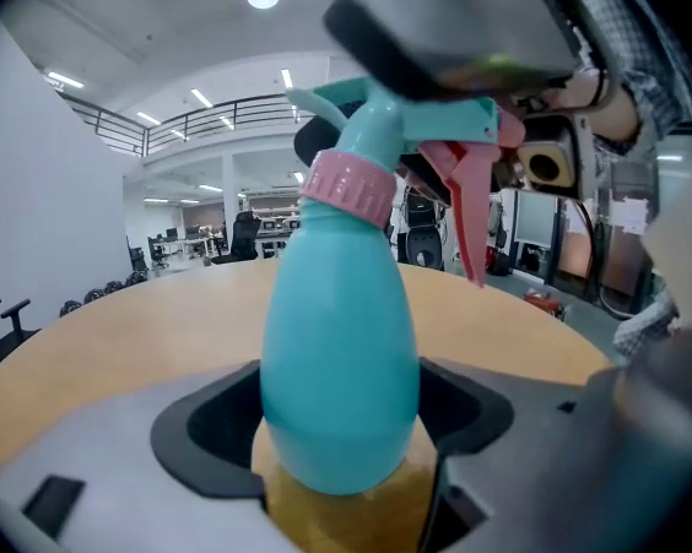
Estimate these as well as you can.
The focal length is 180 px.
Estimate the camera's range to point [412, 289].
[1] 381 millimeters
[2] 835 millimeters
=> [1]
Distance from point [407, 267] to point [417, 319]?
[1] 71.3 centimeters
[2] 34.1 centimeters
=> [2]
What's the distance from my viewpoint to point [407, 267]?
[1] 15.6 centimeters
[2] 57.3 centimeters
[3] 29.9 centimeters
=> [2]
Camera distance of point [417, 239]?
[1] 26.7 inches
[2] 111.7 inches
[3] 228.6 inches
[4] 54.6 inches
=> [4]
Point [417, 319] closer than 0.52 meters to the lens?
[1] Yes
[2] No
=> [1]
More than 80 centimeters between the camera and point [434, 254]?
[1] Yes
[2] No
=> [1]
